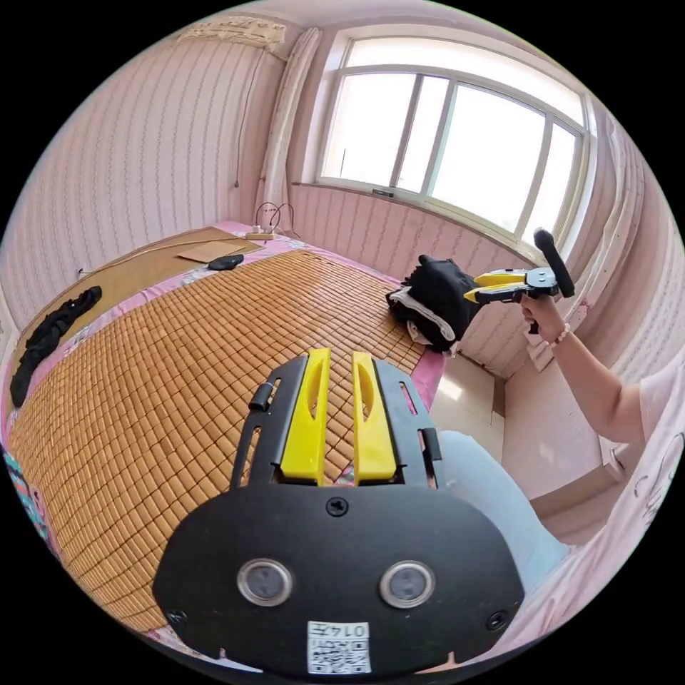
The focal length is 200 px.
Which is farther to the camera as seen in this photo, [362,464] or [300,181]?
[300,181]

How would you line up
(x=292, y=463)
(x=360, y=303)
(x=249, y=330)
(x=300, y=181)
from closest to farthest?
(x=292, y=463) < (x=249, y=330) < (x=360, y=303) < (x=300, y=181)

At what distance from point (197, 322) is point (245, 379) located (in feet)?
0.941

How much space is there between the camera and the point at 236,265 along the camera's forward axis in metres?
0.800

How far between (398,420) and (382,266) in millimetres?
1668

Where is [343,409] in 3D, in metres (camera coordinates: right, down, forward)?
(-0.003, 0.123, 0.398)

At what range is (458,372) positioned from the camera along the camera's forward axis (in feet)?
4.577

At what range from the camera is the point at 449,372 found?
4.537ft

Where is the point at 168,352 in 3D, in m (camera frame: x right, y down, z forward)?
(-0.464, 0.009, 0.404)

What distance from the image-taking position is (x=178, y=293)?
23.11 inches

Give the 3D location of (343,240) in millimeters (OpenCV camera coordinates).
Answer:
(-12, -949, 1607)

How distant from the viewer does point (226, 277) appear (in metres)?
0.713

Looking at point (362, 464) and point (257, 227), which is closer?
point (362, 464)

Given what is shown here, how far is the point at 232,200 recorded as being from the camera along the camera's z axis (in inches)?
54.88

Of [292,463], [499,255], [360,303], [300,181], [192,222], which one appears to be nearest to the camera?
[292,463]

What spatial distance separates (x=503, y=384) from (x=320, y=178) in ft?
8.238

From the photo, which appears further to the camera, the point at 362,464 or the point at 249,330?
the point at 249,330

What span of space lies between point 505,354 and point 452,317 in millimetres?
1224

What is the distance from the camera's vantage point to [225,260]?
2.632 ft

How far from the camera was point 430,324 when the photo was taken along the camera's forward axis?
1.844 feet

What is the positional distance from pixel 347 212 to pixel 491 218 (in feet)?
3.748

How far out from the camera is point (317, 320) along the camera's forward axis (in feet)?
1.971

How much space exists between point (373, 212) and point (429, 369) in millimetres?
1375
